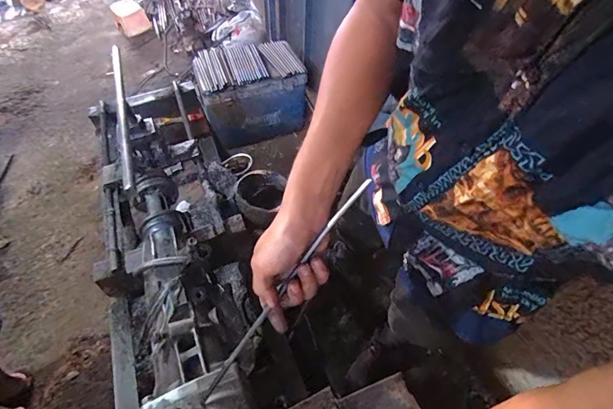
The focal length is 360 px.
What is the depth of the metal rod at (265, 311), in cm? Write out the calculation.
Edge pixels: (365, 181), (199, 406)
Physical span: about 31.1 cm
Span in the image = sqrt((365 - 199)^2 + (406 - 181)^2) = 280 px
Depth = focal length * physical span / span in the image = 360 * 31.1 / 280 = 40.0 cm
